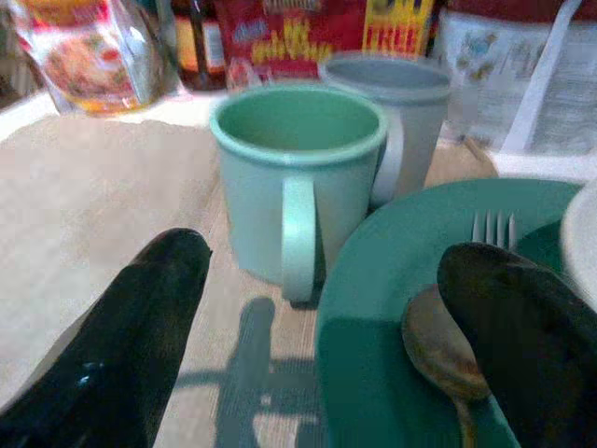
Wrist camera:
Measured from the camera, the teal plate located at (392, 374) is 14.6 cm away.
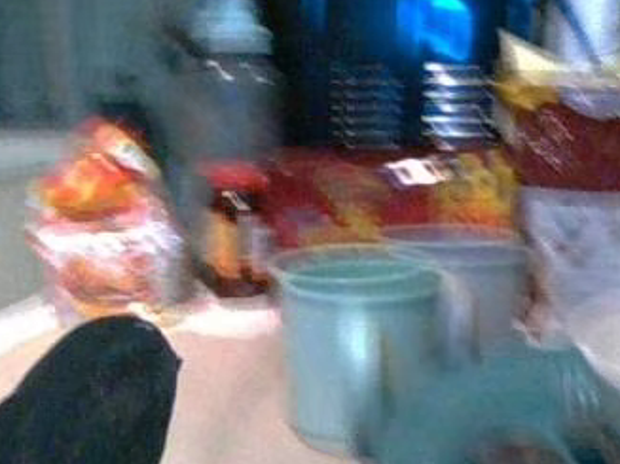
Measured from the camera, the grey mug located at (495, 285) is 39.9 cm away.
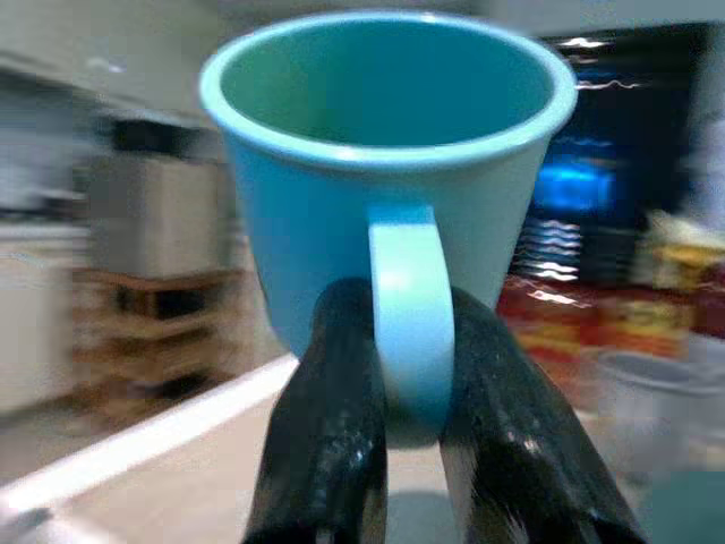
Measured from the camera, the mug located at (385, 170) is 7.8 cm away.
